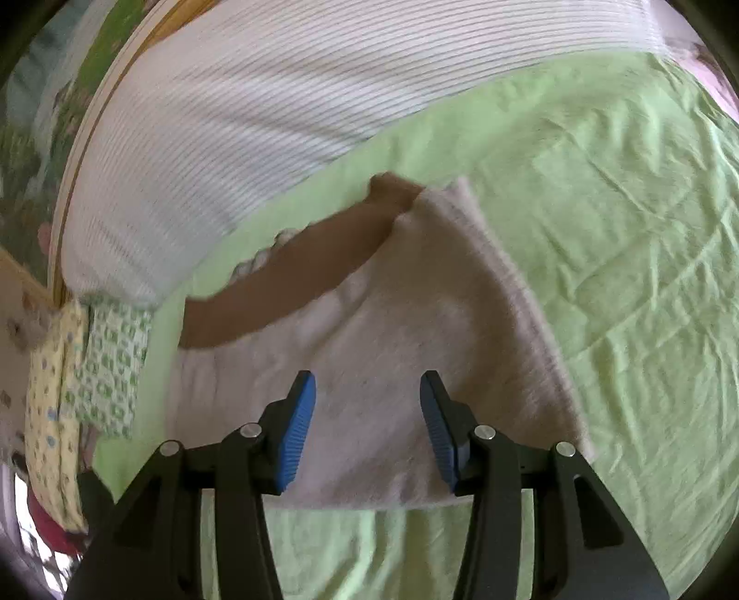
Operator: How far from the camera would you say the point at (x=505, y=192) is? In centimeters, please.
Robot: I'd estimate 20.7 centimeters.
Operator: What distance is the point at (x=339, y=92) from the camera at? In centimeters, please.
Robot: I'd say 27.5 centimeters.
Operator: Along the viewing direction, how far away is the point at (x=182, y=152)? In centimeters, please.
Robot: 29.9 centimeters from the camera.
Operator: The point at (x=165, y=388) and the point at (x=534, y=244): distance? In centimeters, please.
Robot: I get 50.8 centimeters.
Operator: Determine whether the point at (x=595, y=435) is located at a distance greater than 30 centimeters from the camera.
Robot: No
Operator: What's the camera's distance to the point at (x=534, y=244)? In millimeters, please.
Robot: Roughly 175 millimeters.
